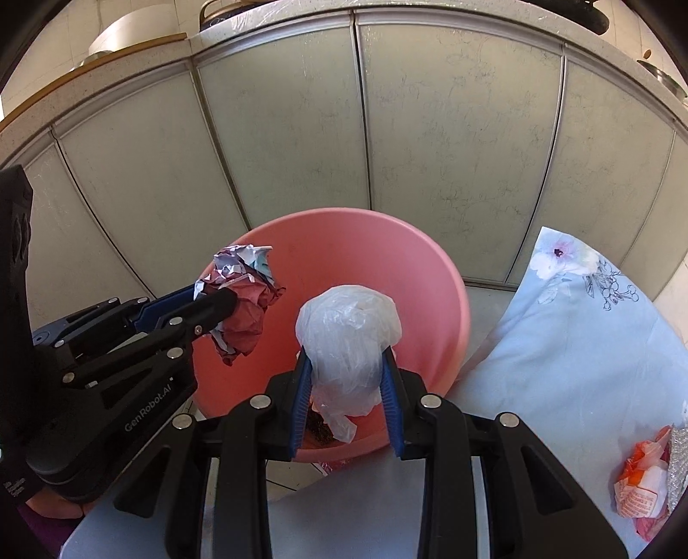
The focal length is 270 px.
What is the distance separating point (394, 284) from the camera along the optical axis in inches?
10.64

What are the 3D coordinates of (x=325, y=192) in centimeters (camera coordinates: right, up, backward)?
(-4.7, 21.7, -60.4)

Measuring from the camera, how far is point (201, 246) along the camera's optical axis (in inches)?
22.71

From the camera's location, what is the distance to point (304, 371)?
0.100 m

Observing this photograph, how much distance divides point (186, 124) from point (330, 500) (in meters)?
0.667

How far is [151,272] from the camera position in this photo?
437 mm

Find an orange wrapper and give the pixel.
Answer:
(640, 490)

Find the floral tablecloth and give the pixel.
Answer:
[580, 344]

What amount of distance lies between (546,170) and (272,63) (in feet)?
1.964

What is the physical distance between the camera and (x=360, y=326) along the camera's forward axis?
11.1 cm

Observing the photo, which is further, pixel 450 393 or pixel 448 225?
pixel 448 225

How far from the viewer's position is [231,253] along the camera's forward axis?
0.526 ft

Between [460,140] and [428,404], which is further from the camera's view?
[460,140]

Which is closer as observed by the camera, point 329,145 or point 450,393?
point 450,393

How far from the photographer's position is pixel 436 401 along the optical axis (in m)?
0.077

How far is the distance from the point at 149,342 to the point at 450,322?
181 millimetres

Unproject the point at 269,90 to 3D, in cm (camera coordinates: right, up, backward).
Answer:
(-15.6, 39.8, -42.3)

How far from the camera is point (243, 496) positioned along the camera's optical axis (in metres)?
0.042

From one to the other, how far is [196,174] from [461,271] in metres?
0.724
